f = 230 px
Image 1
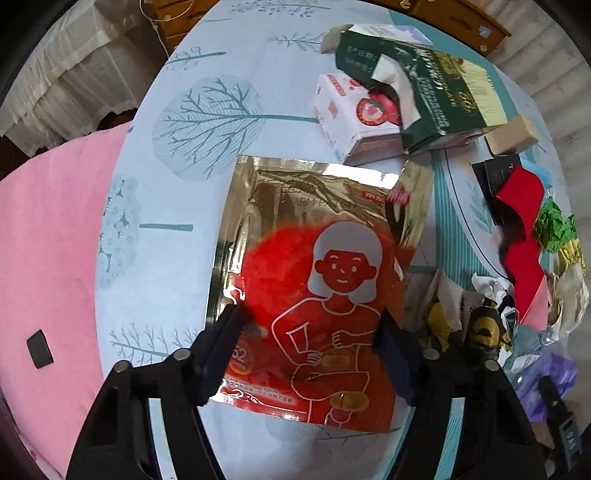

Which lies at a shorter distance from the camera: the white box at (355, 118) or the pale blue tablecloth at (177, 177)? white box
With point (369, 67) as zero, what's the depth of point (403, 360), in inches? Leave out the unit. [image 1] -1.5
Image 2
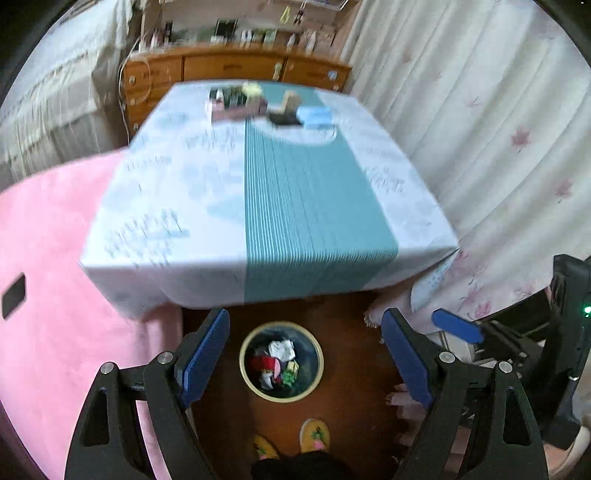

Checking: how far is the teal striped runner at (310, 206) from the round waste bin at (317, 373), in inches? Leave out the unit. 23.3
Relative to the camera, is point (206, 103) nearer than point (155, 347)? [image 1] Nope.
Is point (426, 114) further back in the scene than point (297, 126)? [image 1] Nope.
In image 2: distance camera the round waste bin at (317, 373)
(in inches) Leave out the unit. 27.5
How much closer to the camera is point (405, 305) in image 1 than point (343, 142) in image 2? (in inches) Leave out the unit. 15.3
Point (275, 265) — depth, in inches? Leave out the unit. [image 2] 13.1
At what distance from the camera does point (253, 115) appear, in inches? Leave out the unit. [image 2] 20.8
